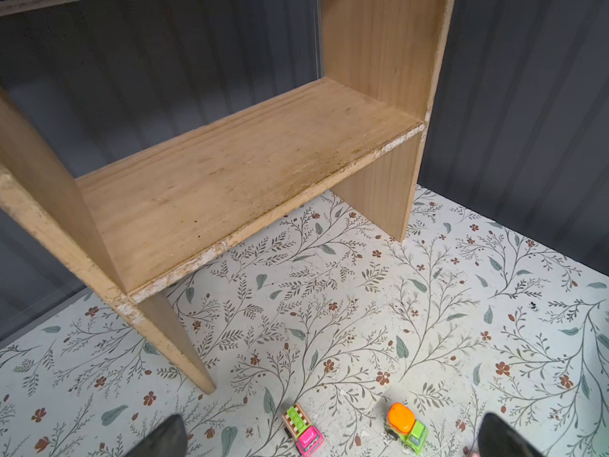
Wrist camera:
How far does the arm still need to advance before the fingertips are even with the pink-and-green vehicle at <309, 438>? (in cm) 15.6 centimeters
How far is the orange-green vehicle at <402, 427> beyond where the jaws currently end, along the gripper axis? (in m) 0.158 meters
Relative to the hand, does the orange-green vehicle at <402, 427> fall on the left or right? Right
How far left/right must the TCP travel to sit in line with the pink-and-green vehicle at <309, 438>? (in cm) 2.3 centimeters left
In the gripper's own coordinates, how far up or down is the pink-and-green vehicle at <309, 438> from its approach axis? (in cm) 23.1 centimeters down
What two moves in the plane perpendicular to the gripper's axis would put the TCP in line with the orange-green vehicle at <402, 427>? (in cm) 8.3 centimeters right and 21.8 centimeters down
